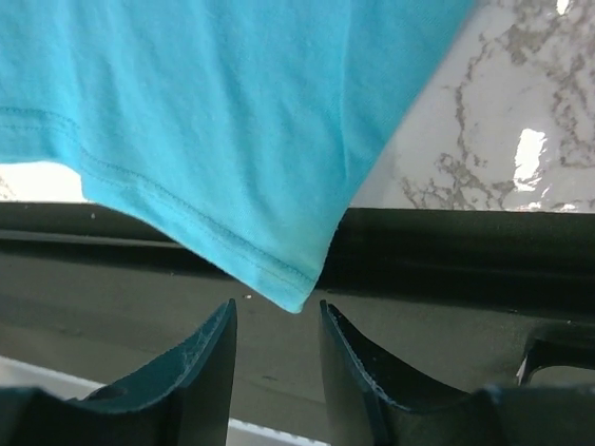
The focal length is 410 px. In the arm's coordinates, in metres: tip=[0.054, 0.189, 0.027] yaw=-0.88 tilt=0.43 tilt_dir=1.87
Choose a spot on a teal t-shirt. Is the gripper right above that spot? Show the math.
Teal t-shirt: at (231, 123)
Where the gripper would land: (287, 291)
Offset right in the picture ≈ -0.021 m
Offset up in the picture ≈ 0.060 m
Picture right, in the arm's axes = (cos(yaw), sin(yaw)) = (cos(-0.88), sin(-0.88)) = (0.637, -0.771)
Picture up, in the arm's axes = (-sin(yaw), cos(yaw)) = (0.771, 0.637)
Move = offset right * picture right + offset up * picture up = -0.021 * (0.637, -0.771) + 0.060 * (0.771, 0.637) = (0.033, 0.054) m
Target = tip + move = (0.054, 0.189) + (0.033, 0.054) = (0.087, 0.243) m
Length of the move = sqrt(0.033^2 + 0.054^2) = 0.063 m
Lined up (within 0.02 m)? 0.063 >= 0.02, so no
